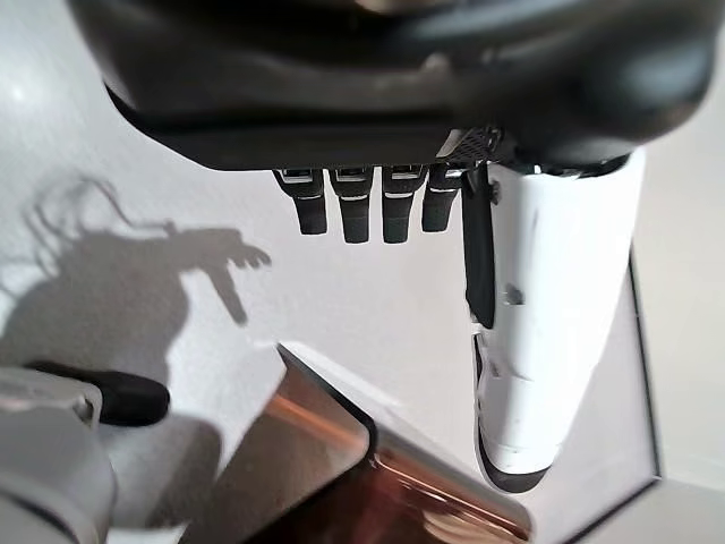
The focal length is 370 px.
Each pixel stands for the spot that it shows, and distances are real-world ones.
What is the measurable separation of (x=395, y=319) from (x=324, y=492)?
1.476 feet

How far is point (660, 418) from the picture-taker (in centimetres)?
122.7

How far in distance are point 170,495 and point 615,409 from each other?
131.0 cm

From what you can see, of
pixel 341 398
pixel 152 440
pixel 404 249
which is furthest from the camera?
pixel 404 249

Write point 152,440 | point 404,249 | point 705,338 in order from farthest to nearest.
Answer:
point 705,338
point 404,249
point 152,440

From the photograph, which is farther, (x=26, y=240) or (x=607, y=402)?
(x=607, y=402)

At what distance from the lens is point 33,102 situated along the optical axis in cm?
44.1

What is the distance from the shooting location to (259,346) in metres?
0.592

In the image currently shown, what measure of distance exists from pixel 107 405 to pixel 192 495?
0.642ft

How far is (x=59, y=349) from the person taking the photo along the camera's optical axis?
455 mm

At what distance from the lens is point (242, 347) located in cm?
57.8

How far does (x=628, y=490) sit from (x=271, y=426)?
1306 mm

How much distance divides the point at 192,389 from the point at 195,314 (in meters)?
0.111

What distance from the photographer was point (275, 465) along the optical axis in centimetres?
59.5

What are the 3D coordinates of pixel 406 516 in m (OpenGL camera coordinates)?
(0.035, -0.248, -0.356)

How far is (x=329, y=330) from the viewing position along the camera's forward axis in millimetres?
663

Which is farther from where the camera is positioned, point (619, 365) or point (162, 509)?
point (619, 365)

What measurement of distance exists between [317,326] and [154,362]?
0.836 ft

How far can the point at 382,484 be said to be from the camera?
317mm

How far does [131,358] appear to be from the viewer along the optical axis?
19.62 inches

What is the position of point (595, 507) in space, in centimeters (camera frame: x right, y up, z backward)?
(69.2, -73.9, -109.7)

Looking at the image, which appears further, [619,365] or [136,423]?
[619,365]

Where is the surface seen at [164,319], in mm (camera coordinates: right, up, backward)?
(-298, -75, -520)
